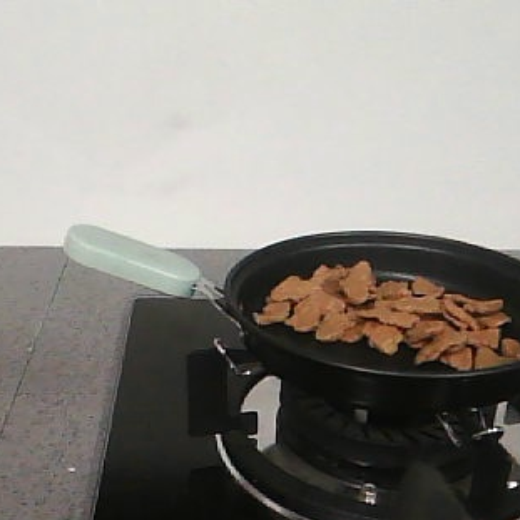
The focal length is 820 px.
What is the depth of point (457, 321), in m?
0.409
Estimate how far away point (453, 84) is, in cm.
61.5
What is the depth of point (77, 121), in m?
0.629
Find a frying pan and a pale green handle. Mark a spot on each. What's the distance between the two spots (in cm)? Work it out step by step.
Frying pan: at (350, 375), depth ≈ 33.7 cm
Pale green handle: at (94, 246), depth ≈ 37.1 cm
Difference across the image ≈ 12.4 cm
Depth difference = 37.1 - 33.7 = 3.4 cm
Distance = √(difference across the image² + depth difference²) = √(12.4² + 3.4²) = 12.9 cm
